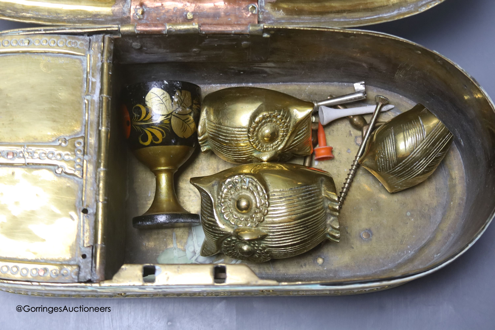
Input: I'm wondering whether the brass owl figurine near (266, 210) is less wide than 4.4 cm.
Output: Nope.
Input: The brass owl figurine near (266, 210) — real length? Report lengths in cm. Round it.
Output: About 9 cm.
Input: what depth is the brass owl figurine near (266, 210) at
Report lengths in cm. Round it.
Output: About 34 cm.
